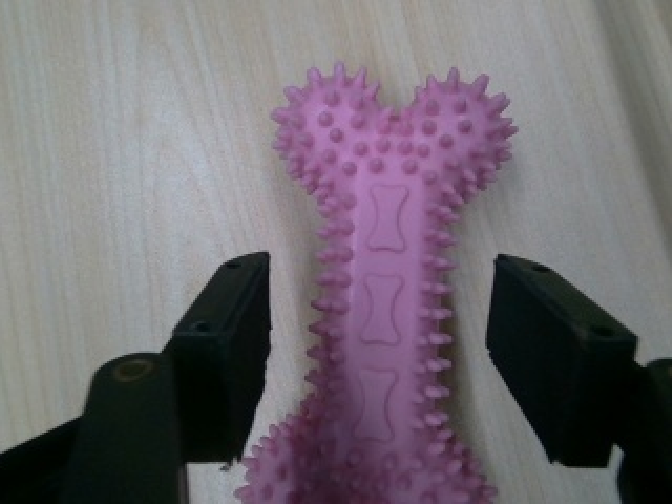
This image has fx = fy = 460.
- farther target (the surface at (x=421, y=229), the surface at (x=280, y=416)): surface at (x=280, y=416)
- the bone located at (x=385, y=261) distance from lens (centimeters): 10.2
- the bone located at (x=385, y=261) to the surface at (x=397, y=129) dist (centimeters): 3.1
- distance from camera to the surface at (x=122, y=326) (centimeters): 13.4
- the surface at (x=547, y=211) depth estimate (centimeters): 12.9
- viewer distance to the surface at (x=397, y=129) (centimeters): 10.5
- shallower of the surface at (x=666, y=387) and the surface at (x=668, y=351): surface at (x=666, y=387)
